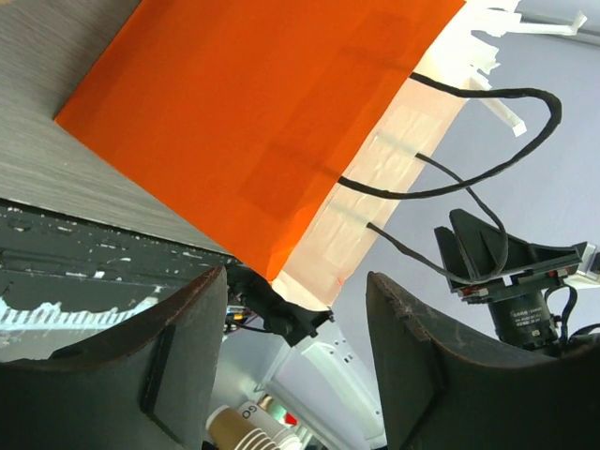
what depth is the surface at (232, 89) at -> 0.281m
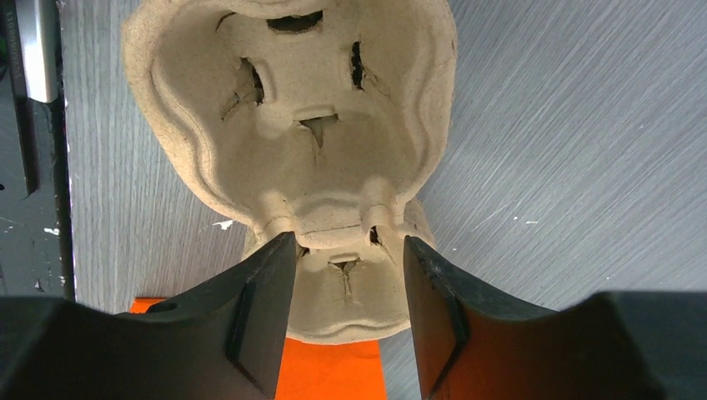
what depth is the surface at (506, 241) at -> 0.312m
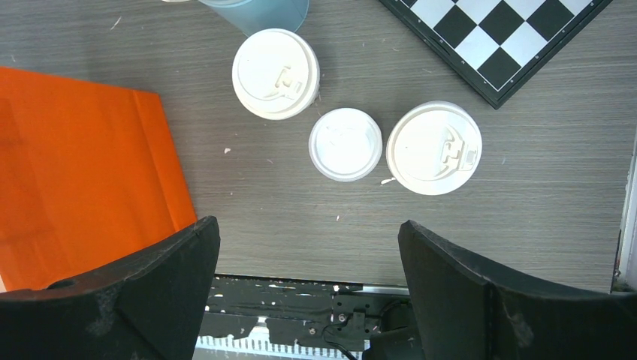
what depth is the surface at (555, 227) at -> 0.416m
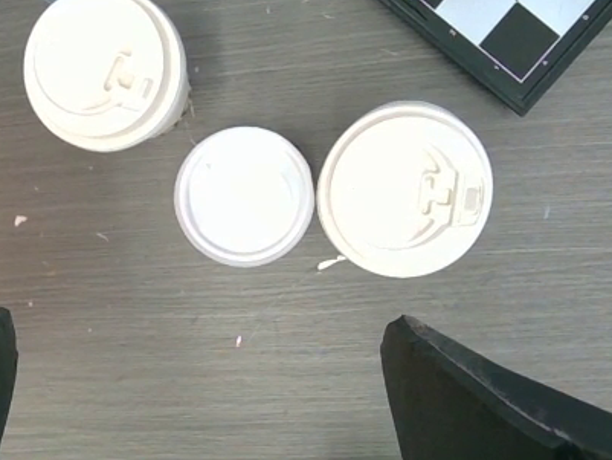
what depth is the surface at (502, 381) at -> 0.106m
